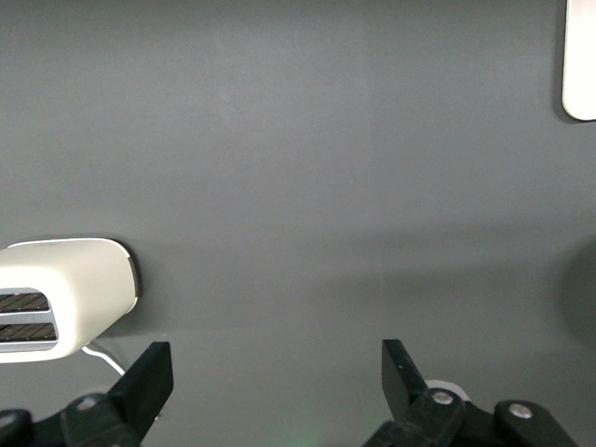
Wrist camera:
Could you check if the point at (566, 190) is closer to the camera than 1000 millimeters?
yes
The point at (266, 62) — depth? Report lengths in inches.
20.4 inches
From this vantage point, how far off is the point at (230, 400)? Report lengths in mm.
653 millimeters
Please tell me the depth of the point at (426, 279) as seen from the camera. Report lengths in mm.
578 millimeters
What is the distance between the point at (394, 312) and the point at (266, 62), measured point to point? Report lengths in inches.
17.2 inches
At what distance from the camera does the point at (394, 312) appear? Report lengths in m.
0.594 meters
